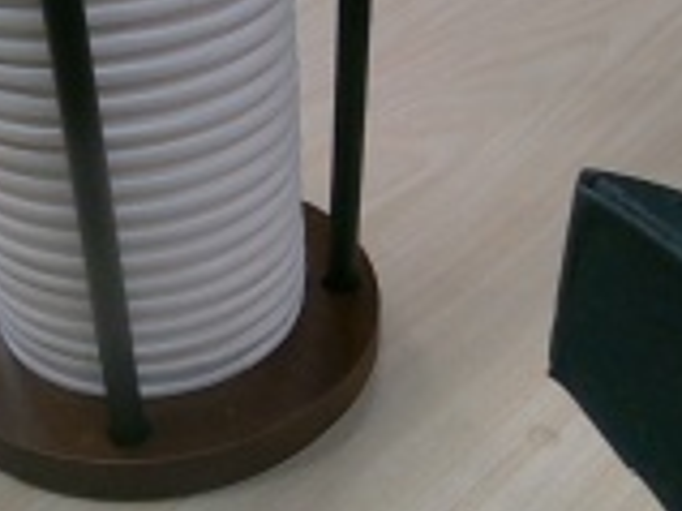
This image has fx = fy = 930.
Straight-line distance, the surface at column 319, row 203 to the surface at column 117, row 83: 12.9 cm.
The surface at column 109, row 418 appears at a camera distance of 17.8 cm.
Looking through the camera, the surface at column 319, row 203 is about 27.5 cm away.
